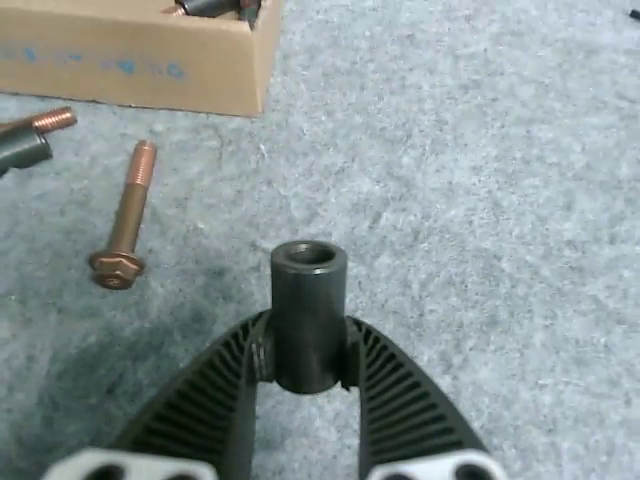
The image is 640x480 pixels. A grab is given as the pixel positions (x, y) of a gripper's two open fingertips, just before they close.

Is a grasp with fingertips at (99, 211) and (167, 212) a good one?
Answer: Yes

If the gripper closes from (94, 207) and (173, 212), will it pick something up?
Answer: Yes

